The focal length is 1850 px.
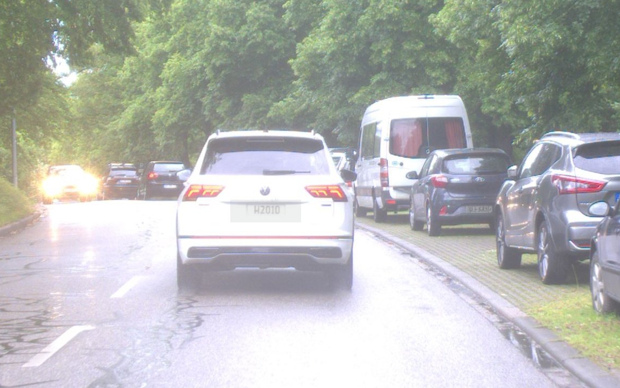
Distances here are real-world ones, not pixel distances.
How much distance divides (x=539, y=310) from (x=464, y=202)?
14.8 m

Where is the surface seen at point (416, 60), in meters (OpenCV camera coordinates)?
(3.48, -4.31, 60.22)

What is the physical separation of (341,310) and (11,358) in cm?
458

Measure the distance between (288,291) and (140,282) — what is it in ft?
8.18

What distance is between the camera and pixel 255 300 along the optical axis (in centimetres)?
1773

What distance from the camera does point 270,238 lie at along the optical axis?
58.4 feet

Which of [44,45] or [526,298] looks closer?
[526,298]

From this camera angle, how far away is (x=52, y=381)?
1157 centimetres

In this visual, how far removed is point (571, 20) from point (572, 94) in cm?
115

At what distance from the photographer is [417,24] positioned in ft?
195

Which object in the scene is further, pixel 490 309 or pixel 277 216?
pixel 277 216

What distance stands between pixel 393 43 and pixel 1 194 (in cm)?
2501

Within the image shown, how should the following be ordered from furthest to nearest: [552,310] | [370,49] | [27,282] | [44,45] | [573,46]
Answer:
[370,49] → [44,45] → [573,46] → [27,282] → [552,310]

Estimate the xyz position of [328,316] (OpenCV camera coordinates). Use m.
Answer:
(0.17, 1.06, 16.24)

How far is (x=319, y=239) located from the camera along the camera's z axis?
17857mm

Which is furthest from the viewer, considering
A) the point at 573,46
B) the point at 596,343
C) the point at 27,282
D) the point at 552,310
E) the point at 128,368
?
the point at 573,46

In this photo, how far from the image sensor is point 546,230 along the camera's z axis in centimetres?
1962

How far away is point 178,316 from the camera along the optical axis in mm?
15737

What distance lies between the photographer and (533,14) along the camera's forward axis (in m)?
28.5

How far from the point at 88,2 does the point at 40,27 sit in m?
6.54

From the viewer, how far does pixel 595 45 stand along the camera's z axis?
1105 inches

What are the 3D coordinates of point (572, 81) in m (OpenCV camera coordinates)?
(4.04, -1.71, 28.45)
